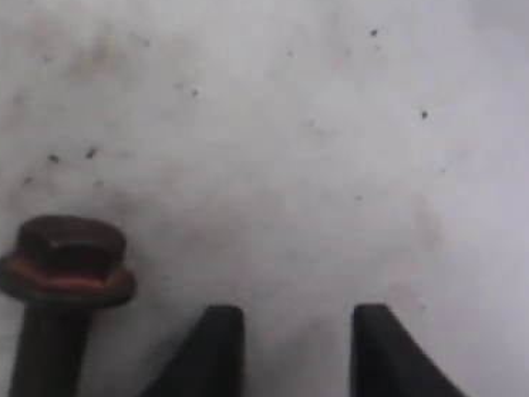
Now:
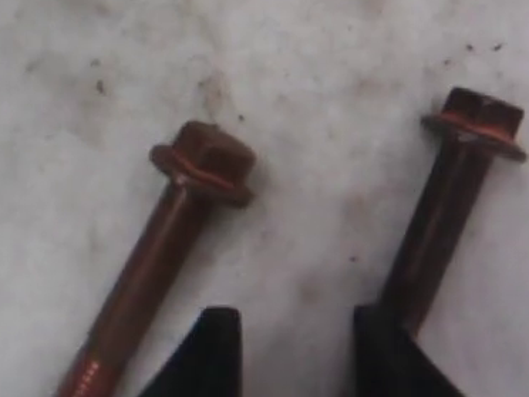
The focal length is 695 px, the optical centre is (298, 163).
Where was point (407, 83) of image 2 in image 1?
out of view
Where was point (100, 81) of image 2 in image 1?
out of view
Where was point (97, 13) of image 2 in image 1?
out of view
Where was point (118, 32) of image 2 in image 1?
out of view
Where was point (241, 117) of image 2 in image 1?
out of view
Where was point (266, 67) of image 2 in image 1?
out of view
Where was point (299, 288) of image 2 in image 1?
out of view
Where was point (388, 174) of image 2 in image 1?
out of view
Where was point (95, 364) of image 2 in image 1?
out of view
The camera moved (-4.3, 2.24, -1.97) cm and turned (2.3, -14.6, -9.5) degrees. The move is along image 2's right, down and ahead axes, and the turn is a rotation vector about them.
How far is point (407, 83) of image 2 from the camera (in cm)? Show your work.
Match in image 1: out of view, so can't triangulate
Estimated depth ~ 13.7 cm
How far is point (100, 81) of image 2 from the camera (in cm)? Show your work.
Match in image 1: out of view, so can't triangulate
Estimated depth ~ 13.2 cm
